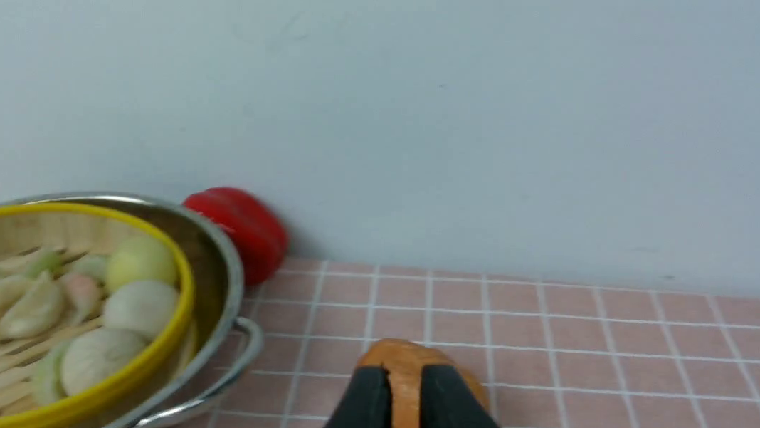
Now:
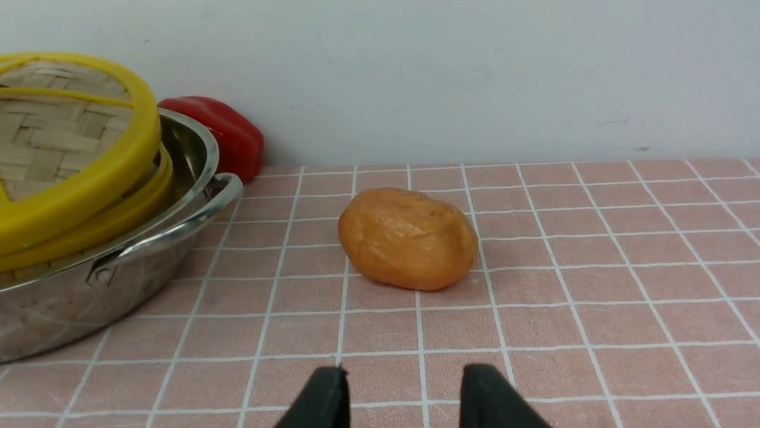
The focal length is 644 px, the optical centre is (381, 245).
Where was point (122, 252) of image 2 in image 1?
[137, 423]
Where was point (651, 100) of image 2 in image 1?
[680, 235]
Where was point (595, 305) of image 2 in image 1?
out of view
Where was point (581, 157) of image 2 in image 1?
[603, 277]
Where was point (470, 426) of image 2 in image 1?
on the gripper
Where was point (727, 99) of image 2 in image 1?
[758, 242]
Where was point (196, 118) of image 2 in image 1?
[220, 221]
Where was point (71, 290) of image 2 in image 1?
out of view
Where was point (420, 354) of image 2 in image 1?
out of view
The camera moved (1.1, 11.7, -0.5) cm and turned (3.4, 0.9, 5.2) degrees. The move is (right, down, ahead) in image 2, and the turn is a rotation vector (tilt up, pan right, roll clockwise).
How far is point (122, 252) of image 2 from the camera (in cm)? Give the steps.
In image 1: (137, 423)
Lens distortion: small
Corrected for the turn = (137, 423) rotated by (-3.4, -0.9, -5.2) degrees = (140, 489)
Disparity in y = 489 - 252 = 237 px
Pixels from centre = 489 - 245 = 244 px
Depth = (focal length × move down - pixels from centre × move ahead) / disparity = (644 × 11.7 - 244 × (-0.5)) / 237 = (7534.8 - (-122)) / 237 = 7656.8 / 237 = 32.3 cm
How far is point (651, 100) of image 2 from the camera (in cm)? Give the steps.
In image 1: (680, 235)
Lens distortion: small
Corrected for the turn = (680, 235) rotated by (-3.4, -0.9, -5.2) degrees = (667, 247)
Disparity in y = 247 - 100 = 147 px
Pixels from centre = 247 - 245 = 2 px
Depth = (focal length × move down - pixels from centre × move ahead) / disparity = (644 × 11.7 - 2 × (-0.5)) / 147 = (7534.8 - (-1)) / 147 = 7535.8 / 147 = 51.3 cm
